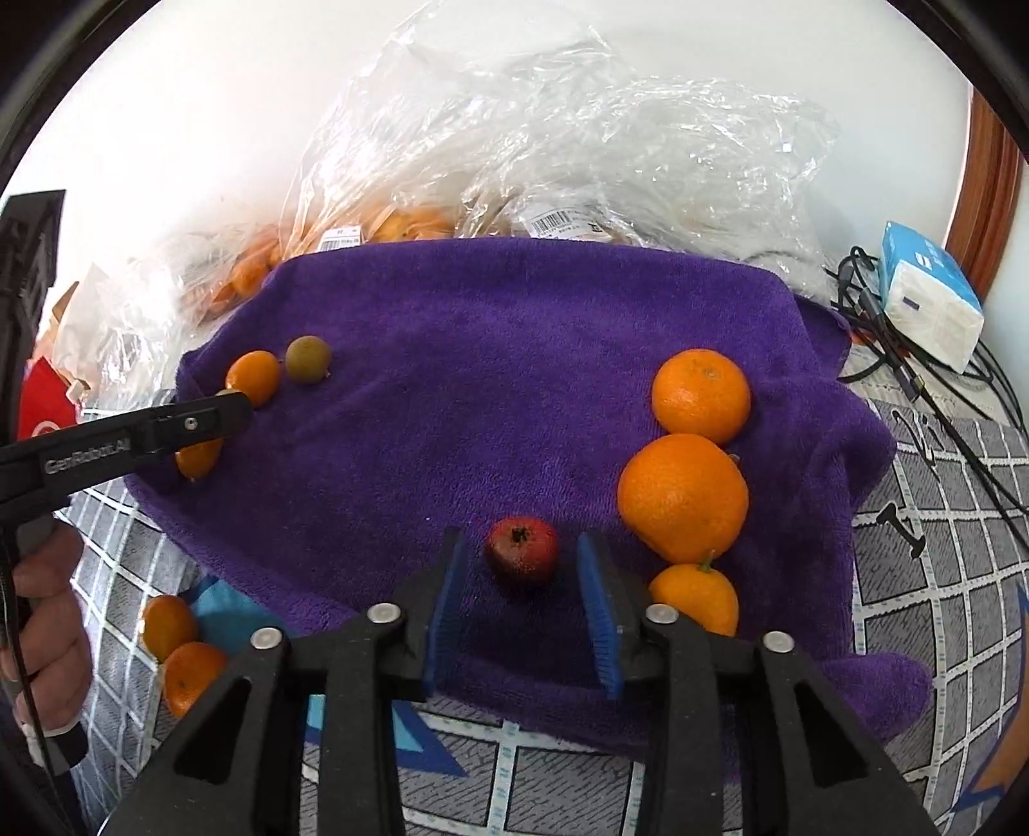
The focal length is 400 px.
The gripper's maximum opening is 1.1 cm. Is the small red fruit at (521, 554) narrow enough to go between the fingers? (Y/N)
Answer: N
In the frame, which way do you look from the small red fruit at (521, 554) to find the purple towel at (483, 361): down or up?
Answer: up
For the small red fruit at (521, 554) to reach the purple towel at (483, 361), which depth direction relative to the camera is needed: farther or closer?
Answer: farther
